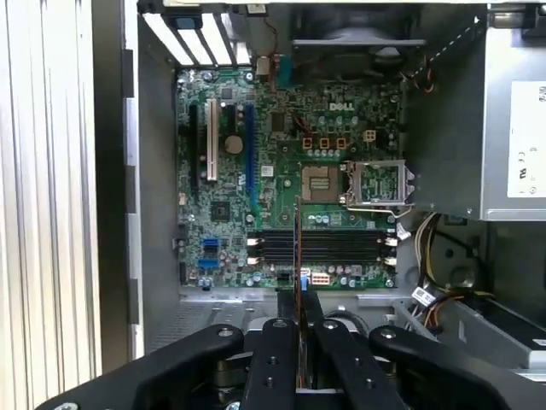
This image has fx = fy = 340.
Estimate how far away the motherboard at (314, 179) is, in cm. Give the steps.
Real size ≈ 24.3 cm
Opposite edges: (178, 177), (399, 181)
Size in the image = sqrt((399 - 178)^2 + (181 - 177)^2) = 221 px
Depth = focal length * real size / size in the image = 340 * 24.3 / 221 = 37.4 cm
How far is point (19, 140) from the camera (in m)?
0.393
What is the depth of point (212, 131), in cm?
36.1
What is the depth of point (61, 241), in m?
0.399
